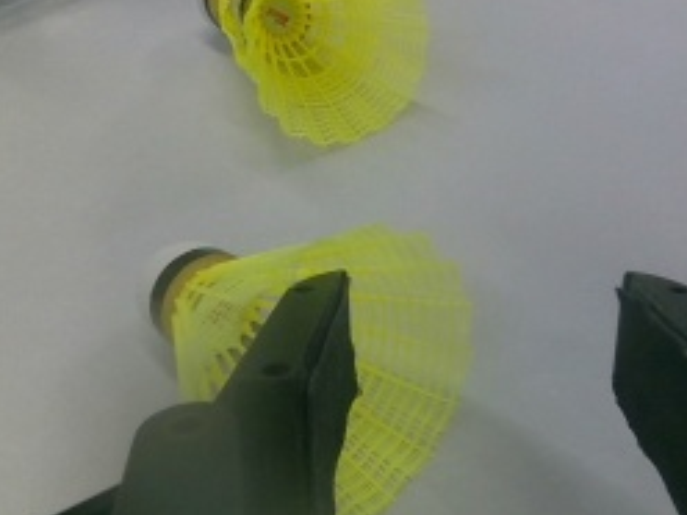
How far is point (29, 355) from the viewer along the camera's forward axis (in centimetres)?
17.3

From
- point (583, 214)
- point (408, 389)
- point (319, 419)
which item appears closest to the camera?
point (319, 419)

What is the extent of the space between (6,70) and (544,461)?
27.0 cm

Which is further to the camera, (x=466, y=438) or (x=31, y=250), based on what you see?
(x=31, y=250)

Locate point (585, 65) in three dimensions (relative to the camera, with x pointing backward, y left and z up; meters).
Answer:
(-0.225, -0.094, 0.075)

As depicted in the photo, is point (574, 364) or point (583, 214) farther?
point (583, 214)

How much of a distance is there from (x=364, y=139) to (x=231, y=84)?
6.8 centimetres

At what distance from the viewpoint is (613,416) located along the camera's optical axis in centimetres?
13.2

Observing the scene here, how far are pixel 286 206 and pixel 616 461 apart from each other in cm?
12.3

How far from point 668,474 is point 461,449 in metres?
0.06

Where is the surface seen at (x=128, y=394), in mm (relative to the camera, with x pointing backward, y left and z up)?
(-159, 53, -35)

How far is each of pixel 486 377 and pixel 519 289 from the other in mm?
29

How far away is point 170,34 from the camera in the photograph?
0.28 metres

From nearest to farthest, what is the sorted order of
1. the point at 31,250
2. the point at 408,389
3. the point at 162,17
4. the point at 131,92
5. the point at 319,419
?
1. the point at 319,419
2. the point at 408,389
3. the point at 31,250
4. the point at 131,92
5. the point at 162,17

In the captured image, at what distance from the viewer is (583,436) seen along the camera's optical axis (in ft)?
0.43

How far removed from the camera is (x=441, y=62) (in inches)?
9.42

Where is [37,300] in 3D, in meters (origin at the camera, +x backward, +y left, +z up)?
(-0.186, 0.087, -0.013)

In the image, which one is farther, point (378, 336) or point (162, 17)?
point (162, 17)

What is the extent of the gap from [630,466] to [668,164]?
4.15 inches

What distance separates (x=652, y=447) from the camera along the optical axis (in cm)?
7.9

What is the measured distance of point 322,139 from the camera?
211 millimetres

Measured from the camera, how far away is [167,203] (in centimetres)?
20.7

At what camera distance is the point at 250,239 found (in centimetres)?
19.0
